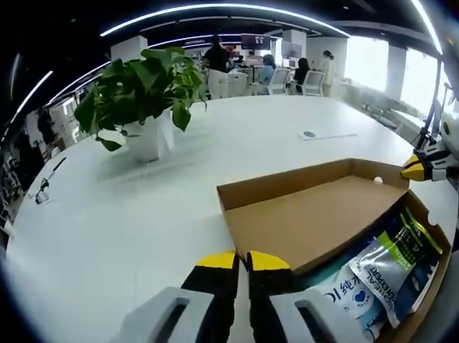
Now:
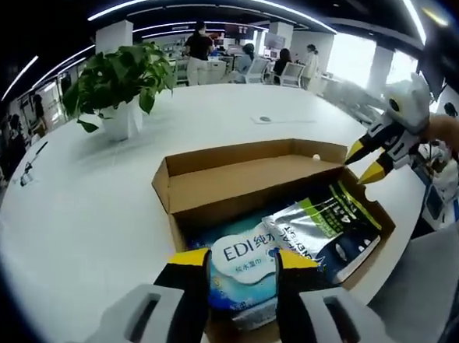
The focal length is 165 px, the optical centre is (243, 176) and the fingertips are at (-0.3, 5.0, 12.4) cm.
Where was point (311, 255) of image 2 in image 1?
[394, 293]
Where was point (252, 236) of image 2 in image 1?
[338, 283]
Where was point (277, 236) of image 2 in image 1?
[363, 279]
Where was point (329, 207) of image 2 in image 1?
[402, 238]
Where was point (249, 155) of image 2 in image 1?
[312, 181]
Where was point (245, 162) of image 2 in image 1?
[308, 189]
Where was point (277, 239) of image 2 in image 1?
[364, 282]
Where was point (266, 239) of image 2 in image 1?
[352, 283]
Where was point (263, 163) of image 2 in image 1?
[325, 189]
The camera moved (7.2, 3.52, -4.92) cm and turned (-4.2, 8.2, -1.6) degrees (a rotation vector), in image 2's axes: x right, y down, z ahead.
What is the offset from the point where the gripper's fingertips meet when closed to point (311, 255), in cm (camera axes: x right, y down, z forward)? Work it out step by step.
In image 1: (394, 293)
Lens distortion: too large to triangulate
Depth by eye ≈ 16.8 cm
Right of the camera ≈ 8.1 cm
Down from the camera ≈ 9.5 cm
From the fingertips = (right, down, depth) − fingertips = (8.1, 9.5, 16.8) − (-0.3, 5.0, 12.4) = (8.4, 4.5, 4.4) cm
Would closing now pinch that exact spot? no
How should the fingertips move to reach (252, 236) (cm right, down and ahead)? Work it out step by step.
In image 1: (338, 283)
Lens distortion: too large to triangulate
Depth by eye ≈ 20.5 cm
Right of the camera ≈ 1.1 cm
Down from the camera ≈ 7.9 cm
From the fingertips = (right, down, depth) − fingertips = (1.1, 7.9, 20.5) − (-0.3, 5.0, 12.4) = (1.4, 2.9, 8.1) cm
Would closing now pinch that exact spot? no
